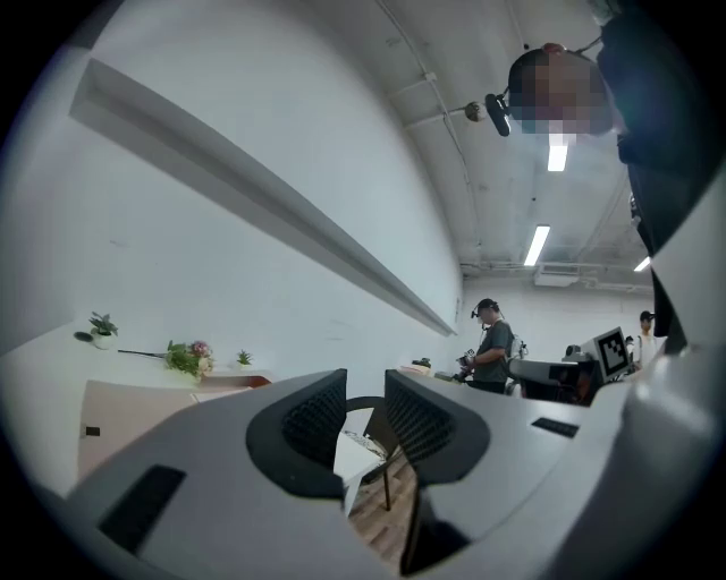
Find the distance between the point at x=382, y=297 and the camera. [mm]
I'd say 1417 millimetres.
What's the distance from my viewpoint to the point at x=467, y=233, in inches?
Somewhere near 114.2 inches.
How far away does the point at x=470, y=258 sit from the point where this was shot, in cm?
I'd estimate 364.5 centimetres.
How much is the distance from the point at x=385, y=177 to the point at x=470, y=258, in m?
I get 3.451 metres.
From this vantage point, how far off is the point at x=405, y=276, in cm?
The depth is 138.5 centimetres.
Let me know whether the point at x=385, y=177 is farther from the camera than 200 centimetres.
no
